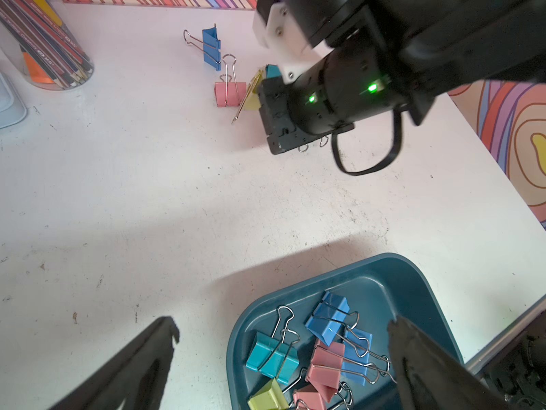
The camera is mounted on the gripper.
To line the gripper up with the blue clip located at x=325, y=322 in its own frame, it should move 5.5cm right and 16.0cm down.
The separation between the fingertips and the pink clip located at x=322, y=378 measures 20.3cm.
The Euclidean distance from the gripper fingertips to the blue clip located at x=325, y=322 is 21.0cm.
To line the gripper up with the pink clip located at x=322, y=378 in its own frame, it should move 4.7cm right and 18.2cm down.
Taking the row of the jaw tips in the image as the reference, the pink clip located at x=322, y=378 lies below it.
